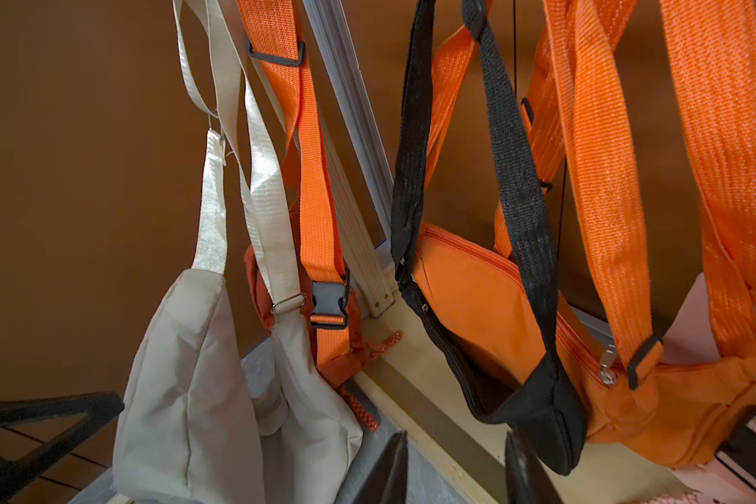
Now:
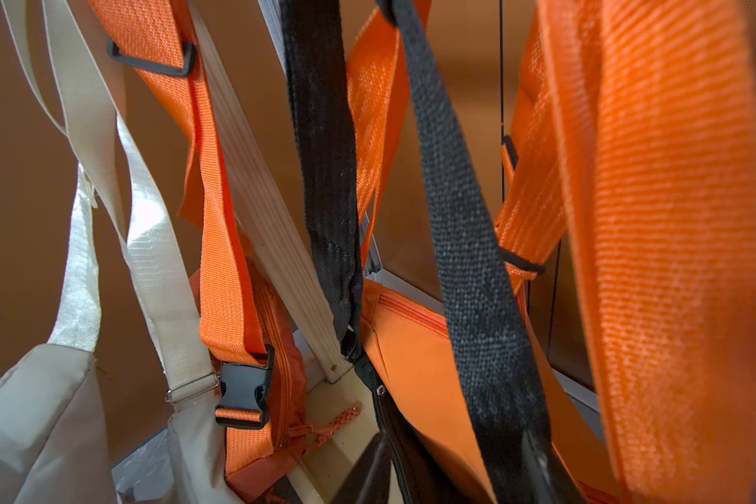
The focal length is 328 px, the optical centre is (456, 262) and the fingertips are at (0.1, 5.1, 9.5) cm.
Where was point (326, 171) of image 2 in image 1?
[414, 125]
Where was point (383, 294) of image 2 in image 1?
[428, 229]
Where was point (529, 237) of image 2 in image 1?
[542, 162]
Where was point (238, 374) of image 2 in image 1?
[325, 289]
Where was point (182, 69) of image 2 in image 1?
[297, 60]
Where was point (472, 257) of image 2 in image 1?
[516, 159]
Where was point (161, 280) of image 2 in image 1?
[271, 219]
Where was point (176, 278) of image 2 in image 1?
[281, 218]
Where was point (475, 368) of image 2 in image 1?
[517, 222]
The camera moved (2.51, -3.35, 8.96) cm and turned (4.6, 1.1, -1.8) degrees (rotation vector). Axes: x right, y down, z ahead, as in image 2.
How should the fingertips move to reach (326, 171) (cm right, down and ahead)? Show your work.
Match in image 1: (414, 125)
Lens distortion: small
With the camera's turn undone = (414, 125) rotated by (-4.6, -1.1, 1.8) degrees = (413, 153)
Parallax in x = 413 - 326 = 87 px
Pixels from centre = 413 - 456 = -43 px
Depth = (focal length * move right - pixels from centre * move ahead) / parallax = (328 * 2.51 - (-43) * 8.96) / 87 = (823.28 - (-385.28)) / 87 = 1208.56 / 87 = 13.9 cm
Right of the camera ≈ -5.5 cm
Down from the camera ≈ -3.6 cm
Offset = (right, down, depth) - fingertips = (-5.5, -3.6, 13.9) - (0.1, 5.1, 9.5) = (-5.6, -8.7, 4.4) cm
Between the fingers? no
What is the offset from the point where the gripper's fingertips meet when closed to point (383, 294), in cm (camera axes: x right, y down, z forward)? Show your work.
Match in image 1: (428, 229)
Lens distortion: small, but non-square pixels can throw off triangulation
Depth ≈ 28.8 cm
Right of the camera ≈ -6.5 cm
Down from the camera ≈ 2.6 cm
Offset = (right, down, depth) - fingertips = (-6.5, 2.6, 28.8) - (0.1, 5.1, 9.5) = (-6.6, -2.5, 19.3) cm
Between the fingers? no
